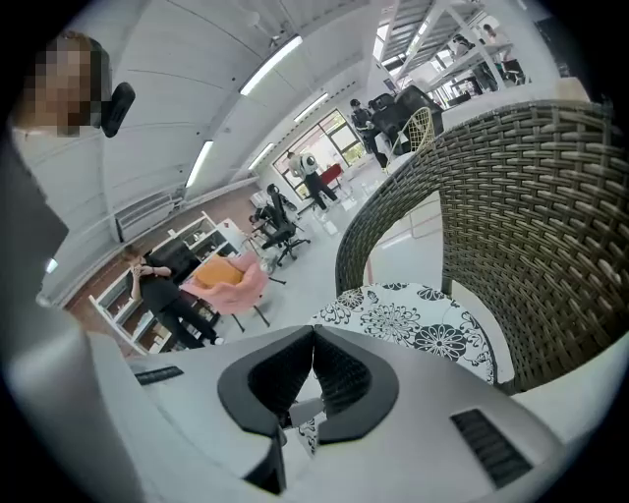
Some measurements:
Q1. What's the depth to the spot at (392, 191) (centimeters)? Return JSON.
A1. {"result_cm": 25.9}

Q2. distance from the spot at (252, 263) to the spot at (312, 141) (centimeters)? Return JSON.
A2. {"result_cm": 485.2}

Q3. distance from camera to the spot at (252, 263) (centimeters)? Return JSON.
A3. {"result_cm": 154.1}

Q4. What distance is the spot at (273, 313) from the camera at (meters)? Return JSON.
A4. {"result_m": 1.403}

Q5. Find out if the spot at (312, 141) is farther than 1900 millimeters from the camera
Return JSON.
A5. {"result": true}

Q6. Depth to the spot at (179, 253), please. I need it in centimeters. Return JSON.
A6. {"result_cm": 211.5}

